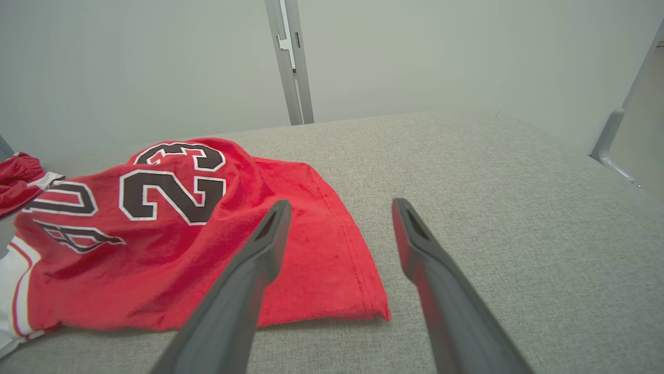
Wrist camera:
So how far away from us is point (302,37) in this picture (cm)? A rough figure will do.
Along the camera's viewing axis, point (302,37) is 68 centimeters out.

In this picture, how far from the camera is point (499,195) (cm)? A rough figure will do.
Point (499,195) appears at a camera distance of 28 centimeters.

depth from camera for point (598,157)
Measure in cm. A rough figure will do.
From where the picture was taken, point (598,157) is about 85 centimeters away.

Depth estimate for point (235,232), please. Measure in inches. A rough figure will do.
Seen from the camera, point (235,232) lies at a depth of 8 inches.

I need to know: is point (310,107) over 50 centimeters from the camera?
yes

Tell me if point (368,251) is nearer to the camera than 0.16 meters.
no

